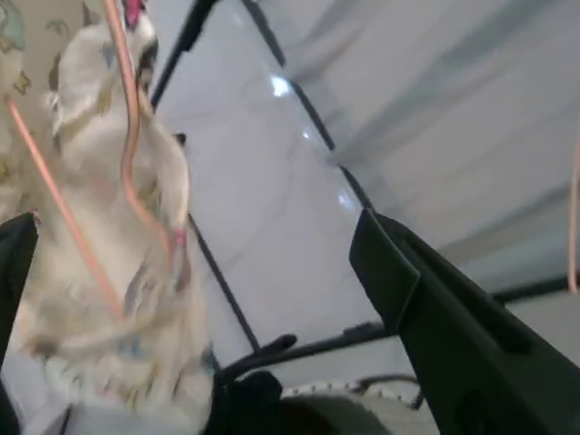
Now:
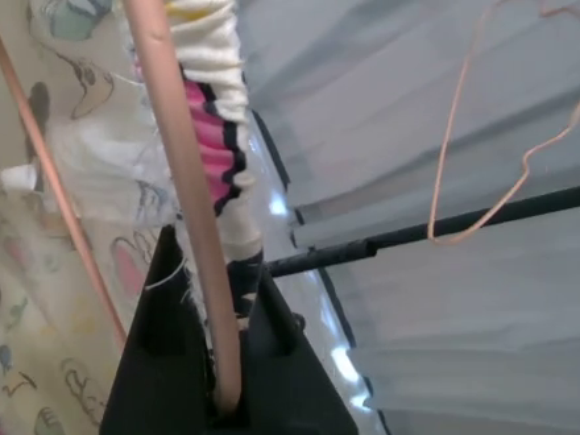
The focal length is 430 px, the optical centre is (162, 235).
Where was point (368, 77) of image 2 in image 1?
[466, 121]
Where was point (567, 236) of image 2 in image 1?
out of view
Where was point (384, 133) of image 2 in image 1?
[493, 177]
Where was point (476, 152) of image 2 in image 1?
out of view
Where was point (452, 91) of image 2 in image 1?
[572, 125]
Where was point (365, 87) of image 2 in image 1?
[464, 132]
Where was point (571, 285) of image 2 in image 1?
out of view
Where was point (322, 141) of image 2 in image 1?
[421, 191]
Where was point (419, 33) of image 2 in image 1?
[520, 71]
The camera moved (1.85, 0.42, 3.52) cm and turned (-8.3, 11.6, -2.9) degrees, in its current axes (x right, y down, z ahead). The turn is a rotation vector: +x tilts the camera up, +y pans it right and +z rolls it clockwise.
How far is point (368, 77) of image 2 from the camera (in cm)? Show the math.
Match in image 1: (466, 121)
Lens distortion: small
With the camera's turn undone = (466, 121) rotated by (8.3, -11.6, 2.9) degrees = (367, 81)
Parallax in y = 81 - 77 = 4 px, too small to triangulate
Estimated depth ≈ 132.2 cm
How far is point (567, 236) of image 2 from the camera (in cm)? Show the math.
Match in image 1: out of view, so can't triangulate
Estimated depth ≈ 104.3 cm
